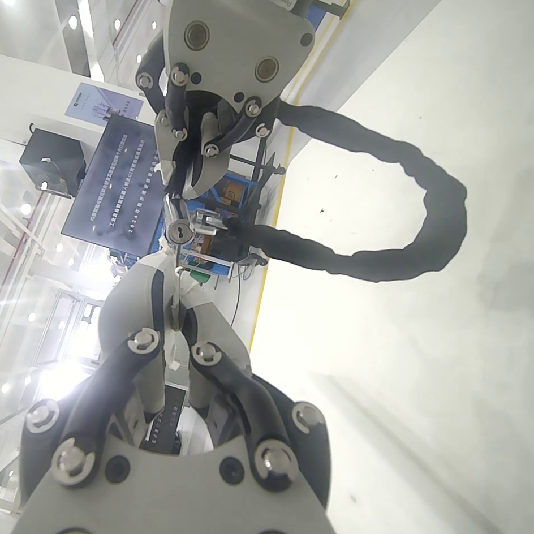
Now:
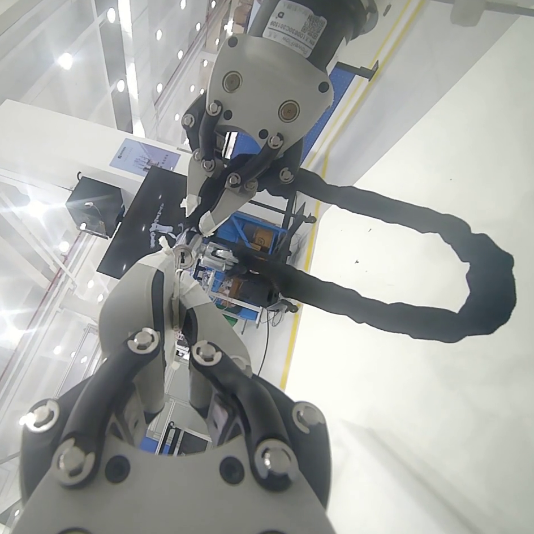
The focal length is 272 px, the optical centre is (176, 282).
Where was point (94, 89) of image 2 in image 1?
[43, 27]
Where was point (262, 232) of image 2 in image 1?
[232, 185]
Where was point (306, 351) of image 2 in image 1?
[272, 303]
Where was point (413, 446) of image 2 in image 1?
[371, 390]
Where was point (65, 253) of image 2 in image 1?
[27, 216]
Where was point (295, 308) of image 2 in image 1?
[264, 261]
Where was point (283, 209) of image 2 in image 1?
[253, 160]
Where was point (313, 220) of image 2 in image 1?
[282, 171]
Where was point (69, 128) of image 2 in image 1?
[16, 72]
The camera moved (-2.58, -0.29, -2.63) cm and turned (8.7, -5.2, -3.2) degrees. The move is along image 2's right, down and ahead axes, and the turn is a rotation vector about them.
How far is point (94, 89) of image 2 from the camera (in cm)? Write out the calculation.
Match in image 1: (43, 27)
Lens distortion: too large to triangulate
Depth ≈ 525.5 cm
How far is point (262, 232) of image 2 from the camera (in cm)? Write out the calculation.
Match in image 1: (232, 185)
Lens distortion: small
Corrected for the turn = (232, 185) rotated by (-8.7, 5.2, 3.2) degrees = (260, 232)
Parallax in x = 260 - 262 = -2 px, too small to triangulate
Depth ≈ 344.9 cm
